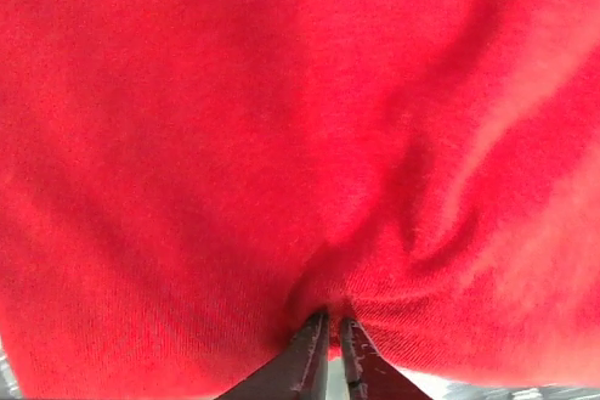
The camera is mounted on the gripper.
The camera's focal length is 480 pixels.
### Which way is the red cloth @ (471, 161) from the fingertips, left or right, and how far, in m? Just the number. Use signs: + is right.
+0.038

### Tell me whether the jaws would still fall short of the red cloth once pushed 0.009 meters along their axis. Write 1 for yes and 0 for no.
1

